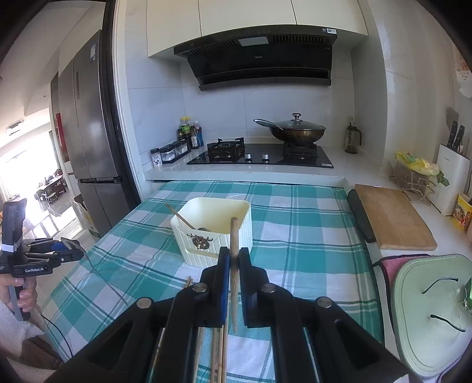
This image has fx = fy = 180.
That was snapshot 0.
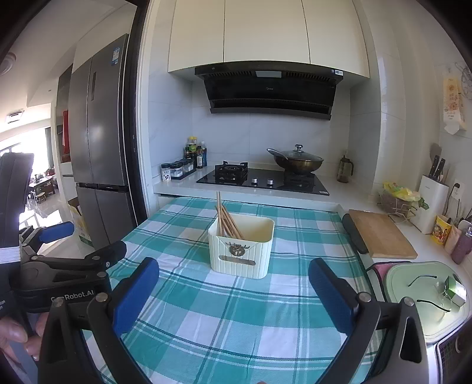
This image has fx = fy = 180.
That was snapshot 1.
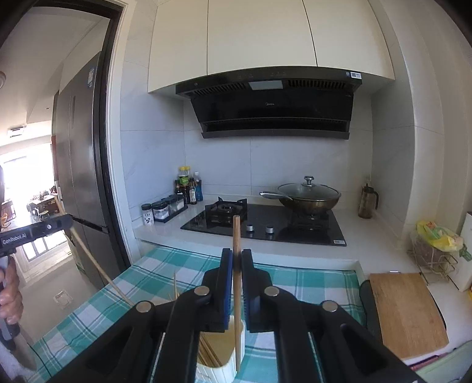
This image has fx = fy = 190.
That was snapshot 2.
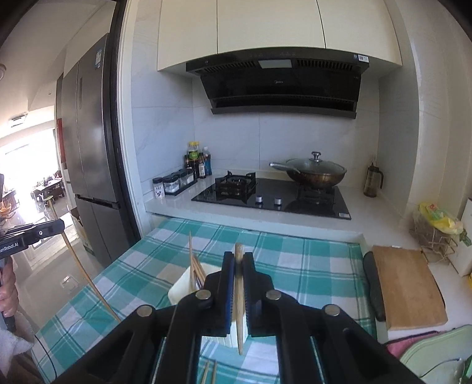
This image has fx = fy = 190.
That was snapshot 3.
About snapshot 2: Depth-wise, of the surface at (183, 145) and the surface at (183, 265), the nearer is the surface at (183, 265).
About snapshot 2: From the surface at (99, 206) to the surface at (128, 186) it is 24.7 centimeters.
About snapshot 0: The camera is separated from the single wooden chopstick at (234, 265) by 11.7 centimeters.
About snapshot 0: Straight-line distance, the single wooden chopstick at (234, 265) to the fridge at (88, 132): 135.2 centimeters.
